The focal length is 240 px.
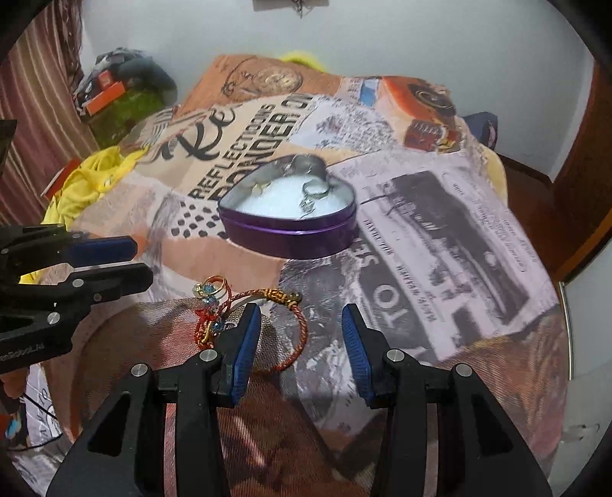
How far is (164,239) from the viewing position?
0.188 metres

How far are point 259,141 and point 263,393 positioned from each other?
28.3cm

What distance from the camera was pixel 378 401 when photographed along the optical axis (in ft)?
0.209

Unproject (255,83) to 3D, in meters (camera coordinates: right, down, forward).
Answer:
(-0.106, -0.421, 0.473)

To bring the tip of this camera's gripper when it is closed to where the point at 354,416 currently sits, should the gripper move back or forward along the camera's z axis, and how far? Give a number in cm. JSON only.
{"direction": "back", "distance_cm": 3.0}

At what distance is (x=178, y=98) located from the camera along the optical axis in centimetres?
130.4

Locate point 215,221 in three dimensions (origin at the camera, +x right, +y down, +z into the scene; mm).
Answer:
(-75, -29, 205)

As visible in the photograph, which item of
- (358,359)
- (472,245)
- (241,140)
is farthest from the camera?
(241,140)

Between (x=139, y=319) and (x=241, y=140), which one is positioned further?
(x=241, y=140)

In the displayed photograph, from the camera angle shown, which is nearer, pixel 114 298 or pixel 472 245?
pixel 114 298

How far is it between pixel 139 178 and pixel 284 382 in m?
0.263

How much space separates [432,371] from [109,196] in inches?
12.23

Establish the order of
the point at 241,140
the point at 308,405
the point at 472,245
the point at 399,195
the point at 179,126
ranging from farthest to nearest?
1. the point at 179,126
2. the point at 241,140
3. the point at 399,195
4. the point at 472,245
5. the point at 308,405

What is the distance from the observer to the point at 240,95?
0.451 m

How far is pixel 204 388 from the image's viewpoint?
0.061 metres

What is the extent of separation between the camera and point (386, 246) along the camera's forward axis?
0.540ft

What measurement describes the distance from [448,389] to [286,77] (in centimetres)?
66.9

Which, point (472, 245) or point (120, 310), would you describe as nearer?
point (120, 310)

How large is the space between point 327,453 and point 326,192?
0.177 m

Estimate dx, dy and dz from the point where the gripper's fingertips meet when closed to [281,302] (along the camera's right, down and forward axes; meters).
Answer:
(-0.012, -0.004, 0.020)

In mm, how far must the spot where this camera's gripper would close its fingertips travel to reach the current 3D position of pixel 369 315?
41

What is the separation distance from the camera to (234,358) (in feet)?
0.256

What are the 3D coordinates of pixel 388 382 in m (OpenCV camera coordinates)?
(0.031, 0.044, 0.067)

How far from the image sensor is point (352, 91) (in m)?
0.550

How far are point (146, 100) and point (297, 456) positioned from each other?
74.57 inches

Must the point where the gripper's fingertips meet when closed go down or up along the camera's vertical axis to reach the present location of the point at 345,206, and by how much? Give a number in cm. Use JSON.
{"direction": "up", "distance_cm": 6.8}

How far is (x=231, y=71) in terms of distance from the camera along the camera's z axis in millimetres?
498
